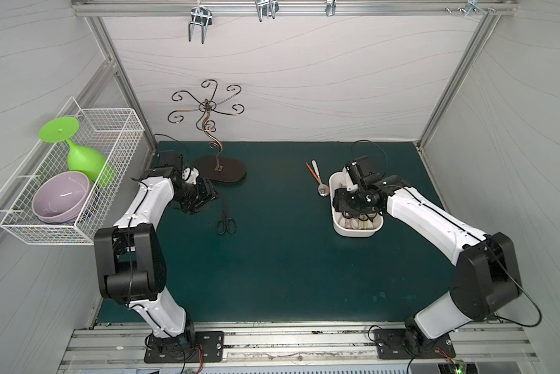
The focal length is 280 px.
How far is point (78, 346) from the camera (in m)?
0.77
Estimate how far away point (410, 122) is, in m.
1.19
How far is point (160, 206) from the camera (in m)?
0.59
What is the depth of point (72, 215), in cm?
57.7
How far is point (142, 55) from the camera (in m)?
0.96
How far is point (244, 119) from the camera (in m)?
1.19
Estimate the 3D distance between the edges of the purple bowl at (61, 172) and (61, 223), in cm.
12.1
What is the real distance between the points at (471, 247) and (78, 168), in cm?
79.2
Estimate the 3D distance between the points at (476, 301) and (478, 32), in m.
0.83
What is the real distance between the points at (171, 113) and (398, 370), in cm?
94.0
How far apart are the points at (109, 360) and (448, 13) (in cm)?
131.4
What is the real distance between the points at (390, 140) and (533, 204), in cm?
60.6
